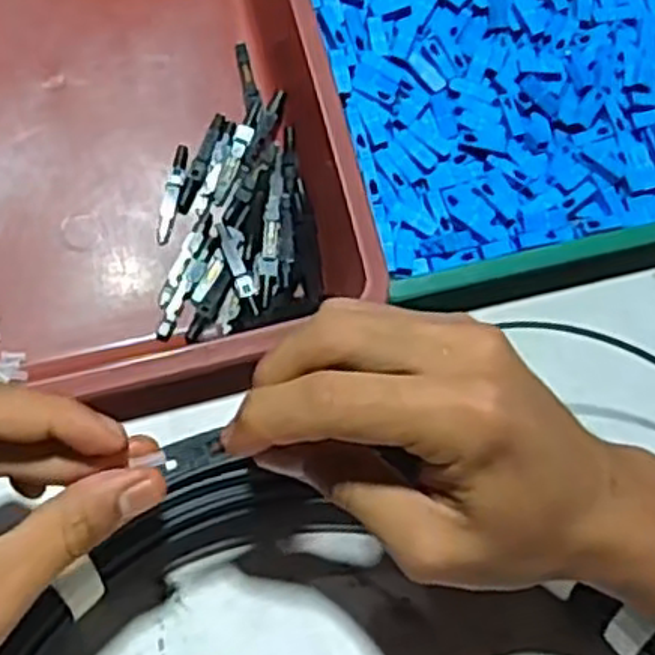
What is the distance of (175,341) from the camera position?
41.9 centimetres

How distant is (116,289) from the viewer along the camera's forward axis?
42.3 centimetres

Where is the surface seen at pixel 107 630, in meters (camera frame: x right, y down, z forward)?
(-0.086, 0.117, 0.347)

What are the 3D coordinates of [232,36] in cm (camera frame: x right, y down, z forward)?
(-5.3, -16.2, 46.2)

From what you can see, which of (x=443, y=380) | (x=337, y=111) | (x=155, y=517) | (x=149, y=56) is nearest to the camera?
(x=443, y=380)

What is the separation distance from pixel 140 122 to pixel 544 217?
21.7 cm

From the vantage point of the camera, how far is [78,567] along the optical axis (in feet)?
1.037

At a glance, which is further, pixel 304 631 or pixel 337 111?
pixel 337 111

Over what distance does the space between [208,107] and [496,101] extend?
6.18 inches

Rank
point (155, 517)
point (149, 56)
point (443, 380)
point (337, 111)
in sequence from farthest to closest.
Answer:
1. point (149, 56)
2. point (337, 111)
3. point (155, 517)
4. point (443, 380)

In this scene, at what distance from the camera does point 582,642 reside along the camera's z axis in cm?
34.8

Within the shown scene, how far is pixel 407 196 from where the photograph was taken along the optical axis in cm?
44.4

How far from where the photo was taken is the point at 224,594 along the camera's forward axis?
35.6 centimetres

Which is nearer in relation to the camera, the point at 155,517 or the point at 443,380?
the point at 443,380

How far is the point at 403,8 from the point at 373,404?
0.994ft

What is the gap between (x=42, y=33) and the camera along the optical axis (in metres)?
0.446

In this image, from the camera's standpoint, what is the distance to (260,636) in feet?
1.141

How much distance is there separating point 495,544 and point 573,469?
3.4 centimetres

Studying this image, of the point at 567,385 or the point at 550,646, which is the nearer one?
the point at 550,646

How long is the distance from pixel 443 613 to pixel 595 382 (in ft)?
0.458

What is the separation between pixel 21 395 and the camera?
10.00 inches

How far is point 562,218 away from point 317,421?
0.801 feet

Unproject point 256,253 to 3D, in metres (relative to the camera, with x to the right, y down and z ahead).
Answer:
(-0.036, -0.038, 0.431)
